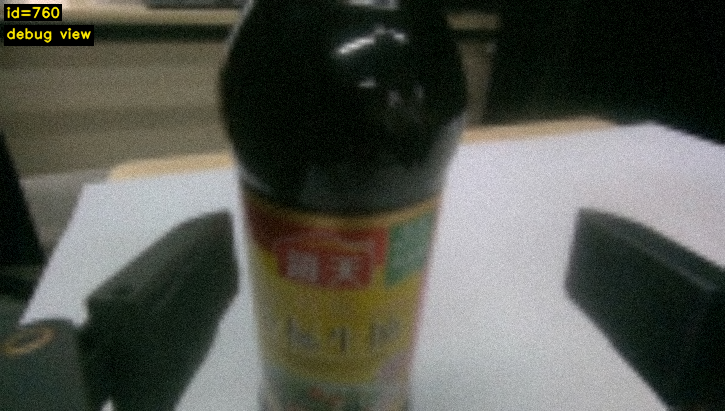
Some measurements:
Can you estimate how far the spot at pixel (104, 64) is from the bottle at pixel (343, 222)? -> 1406 mm.
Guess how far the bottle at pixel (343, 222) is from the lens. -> 90 mm.
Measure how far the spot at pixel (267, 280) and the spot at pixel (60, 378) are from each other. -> 59 mm.
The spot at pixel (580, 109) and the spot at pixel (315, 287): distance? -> 1461 mm.
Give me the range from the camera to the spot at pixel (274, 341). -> 117 mm.
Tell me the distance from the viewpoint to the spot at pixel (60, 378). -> 45 mm.
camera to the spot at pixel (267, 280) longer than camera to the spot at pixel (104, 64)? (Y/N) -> N.
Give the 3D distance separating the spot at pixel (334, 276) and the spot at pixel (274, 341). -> 36 mm.
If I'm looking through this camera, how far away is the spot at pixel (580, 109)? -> 1298 mm.
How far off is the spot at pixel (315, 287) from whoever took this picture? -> 100 mm.
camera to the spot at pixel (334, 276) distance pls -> 98 mm.
